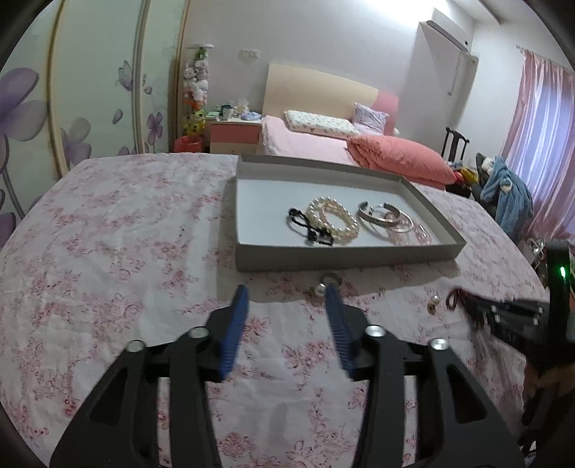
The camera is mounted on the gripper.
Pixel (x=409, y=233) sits 302 mm from the camera.
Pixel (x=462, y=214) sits 433 mm from the camera.
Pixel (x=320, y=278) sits 211 mm from the camera.
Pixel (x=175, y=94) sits 1605 mm from the camera.
